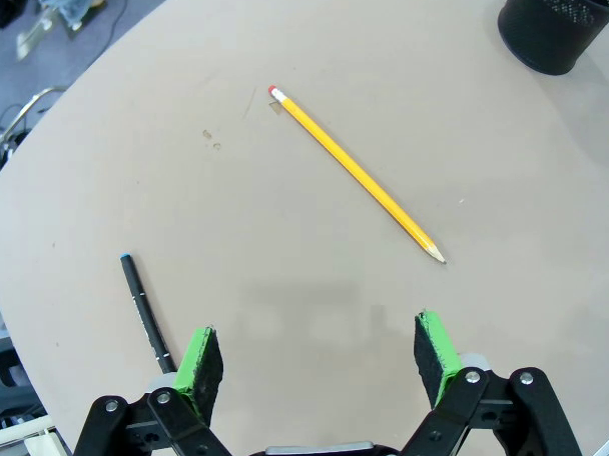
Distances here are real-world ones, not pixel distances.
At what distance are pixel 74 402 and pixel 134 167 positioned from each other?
235mm

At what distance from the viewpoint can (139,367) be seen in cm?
26.5

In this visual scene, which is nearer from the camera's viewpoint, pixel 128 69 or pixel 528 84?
pixel 528 84

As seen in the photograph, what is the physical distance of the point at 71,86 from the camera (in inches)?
12.39

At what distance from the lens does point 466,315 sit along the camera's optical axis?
0.750 feet

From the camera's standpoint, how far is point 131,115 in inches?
11.50

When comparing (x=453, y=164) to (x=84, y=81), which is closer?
(x=453, y=164)

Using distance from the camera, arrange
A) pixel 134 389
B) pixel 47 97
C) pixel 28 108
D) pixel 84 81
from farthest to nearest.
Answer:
pixel 47 97
pixel 28 108
pixel 84 81
pixel 134 389

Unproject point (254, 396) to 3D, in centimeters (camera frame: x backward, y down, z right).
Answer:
(-24.6, 12.4, -3.6)

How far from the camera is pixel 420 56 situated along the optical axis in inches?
10.01

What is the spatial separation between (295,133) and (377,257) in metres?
0.11

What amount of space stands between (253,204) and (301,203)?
36mm

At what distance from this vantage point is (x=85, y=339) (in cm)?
27.6

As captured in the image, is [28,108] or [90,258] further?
[28,108]

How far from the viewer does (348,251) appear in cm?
24.7

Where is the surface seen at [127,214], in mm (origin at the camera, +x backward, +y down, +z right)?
(-281, -12, -148)

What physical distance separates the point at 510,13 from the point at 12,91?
2.41m

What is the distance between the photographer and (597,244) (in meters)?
0.21

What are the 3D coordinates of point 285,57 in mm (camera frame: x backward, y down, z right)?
(-273, -139, -15)

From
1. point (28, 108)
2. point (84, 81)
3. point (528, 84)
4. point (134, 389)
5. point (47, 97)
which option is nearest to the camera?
point (528, 84)

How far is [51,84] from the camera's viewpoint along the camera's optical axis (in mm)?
1457

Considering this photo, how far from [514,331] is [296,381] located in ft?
0.52

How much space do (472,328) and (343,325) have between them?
9.1 cm
